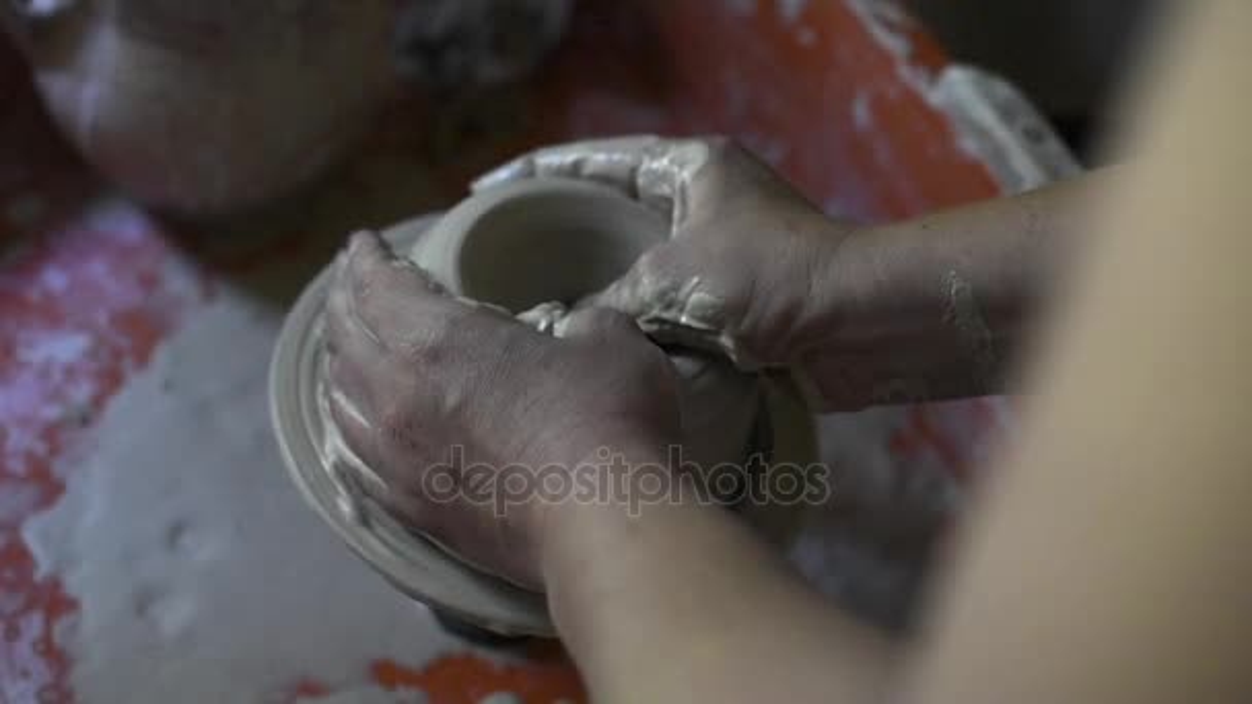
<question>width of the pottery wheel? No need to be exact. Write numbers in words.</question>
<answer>twenty-three centimetres</answer>
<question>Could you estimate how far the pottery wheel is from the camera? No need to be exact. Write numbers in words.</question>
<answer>seventy-seven centimetres</answer>
